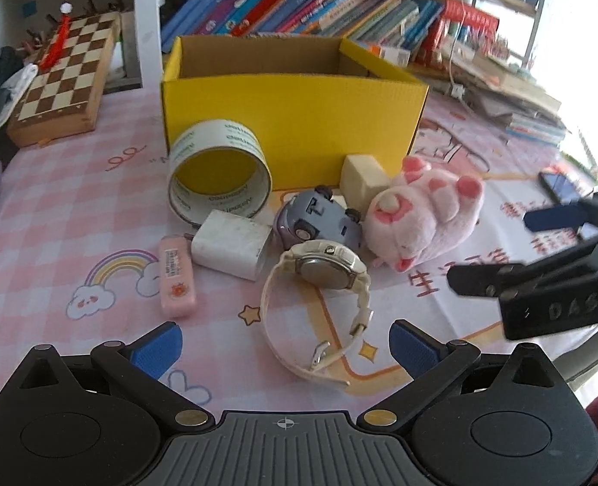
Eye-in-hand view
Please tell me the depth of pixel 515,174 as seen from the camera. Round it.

Roughly 43 centimeters.

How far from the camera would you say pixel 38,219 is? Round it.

Roughly 25 centimeters.

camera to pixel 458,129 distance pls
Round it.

Roughly 51 centimeters.

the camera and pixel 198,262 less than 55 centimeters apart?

Yes.

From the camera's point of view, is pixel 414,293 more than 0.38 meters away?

No.

